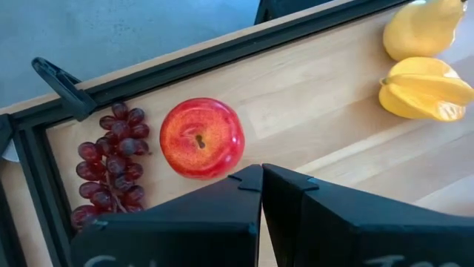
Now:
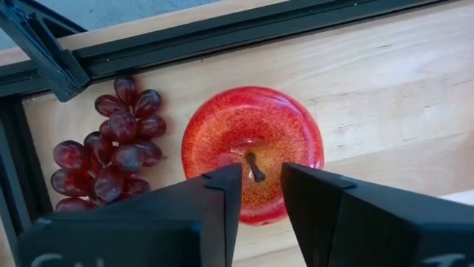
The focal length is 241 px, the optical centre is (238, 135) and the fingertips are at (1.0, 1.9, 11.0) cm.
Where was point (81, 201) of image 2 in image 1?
[95, 183]
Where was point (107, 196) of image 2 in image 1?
[116, 170]
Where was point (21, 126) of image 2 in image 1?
[46, 146]
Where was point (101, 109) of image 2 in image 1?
[104, 125]
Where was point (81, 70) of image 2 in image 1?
[91, 100]
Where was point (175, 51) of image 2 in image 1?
[149, 83]
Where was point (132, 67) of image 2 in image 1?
[123, 96]
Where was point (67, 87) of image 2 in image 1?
[83, 111]
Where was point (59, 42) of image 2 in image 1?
[75, 86]
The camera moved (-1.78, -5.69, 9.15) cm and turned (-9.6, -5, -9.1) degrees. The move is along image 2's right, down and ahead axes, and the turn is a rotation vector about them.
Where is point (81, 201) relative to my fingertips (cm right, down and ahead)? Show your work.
Same point in image 1: (95, 183)
Lens distortion: small
With the camera's turn undone = (95, 183) rotated by (9.6, 5, 9.1) degrees = (121, 121)
Parallax in y = 121 - 201 = -80 px
Pixels from centre = 121 - 135 = -14 px
Depth = (focal length * move down - pixels from centre * move ahead) / parallax = (241 * (-5.69) - (-14) * 9.15) / (-80) = (-1371.29 - (-128.1)) / (-80) = -1243.19 / (-80) = 15.5 cm
Right of the camera = (x - centre x) * depth / focal length = (81 - 238) * 15.5 / 241 = -10.1 cm
Down from the camera = (y - centre y) * depth / focal length = (201 - 135) * 15.5 / 241 = 4.2 cm
From the fingertips = (right, down, depth) - fingertips = (-10.1, 4.2, 15.5) - (1.0, 1.9, 11.0) = (-11.1, 2.3, 4.5) cm
Is that point where the fingertips would close? no
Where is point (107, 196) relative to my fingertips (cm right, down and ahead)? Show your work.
Same point in image 1: (116, 170)
Lens distortion: small
With the camera's turn undone = (116, 170) rotated by (9.6, 5, 9.1) degrees = (141, 112)
Parallax in y = 112 - 196 = -84 px
Pixels from centre = 112 - 135 = -23 px
Depth = (focal length * move down - pixels from centre * move ahead) / parallax = (241 * (-5.69) - (-23) * 9.15) / (-84) = (-1371.29 - (-210.45)) / (-84) = -1160.84 / (-84) = 13.8 cm
Right of the camera = (x - centre x) * depth / focal length = (107 - 238) * 13.8 / 241 = -7.5 cm
Down from the camera = (y - centre y) * depth / focal length = (196 - 135) * 13.8 / 241 = 3.5 cm
From the fingertips = (right, down, depth) - fingertips = (-7.5, 3.5, 13.8) - (1.0, 1.9, 11.0) = (-8.5, 1.6, 2.8) cm
Is that point where the fingertips would close? no
